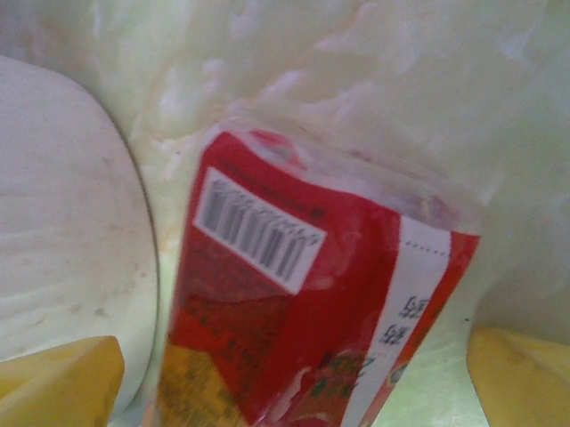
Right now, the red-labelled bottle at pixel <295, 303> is 4 cm from the gripper tips.
